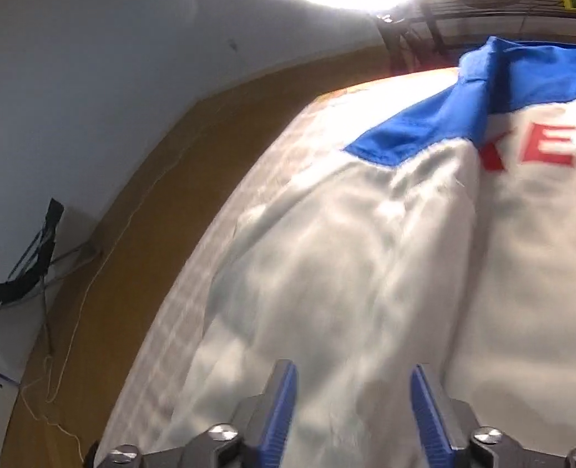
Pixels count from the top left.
[request] How far would I have to move to get from the jacket at (x=539, y=310) to the surface at (x=417, y=128) in a straight line?
A: 31.2 centimetres B: 10.1 centimetres C: 17.7 centimetres
[reply] C
[request] How far would I have to move to get from the surface at (x=158, y=111) to the surface at (x=479, y=57) in a straight line?
A: 155.9 centimetres B: 245.1 centimetres
[reply] B
[request] How far would I have to move to get from the surface at (x=377, y=212) to the surface at (x=213, y=227) in a straight line?
A: 147.2 centimetres B: 24.8 centimetres C: 45.0 centimetres D: 81.3 centimetres
[reply] B
[request] How far would I have to move to get from the surface at (x=294, y=19) to the surface at (x=116, y=158) in a straight line?
A: 146.8 centimetres B: 267.6 centimetres C: 488.1 centimetres D: 890.2 centimetres
[reply] A
